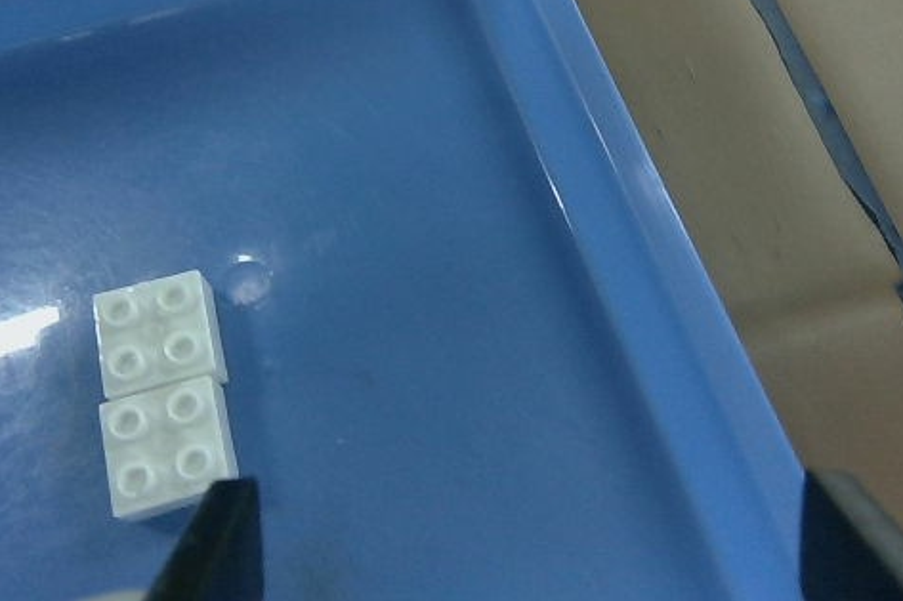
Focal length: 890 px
How far off are the gripper fingertips from the block @ (x=165, y=434)? Give it in mm. Estimated at 130 mm.
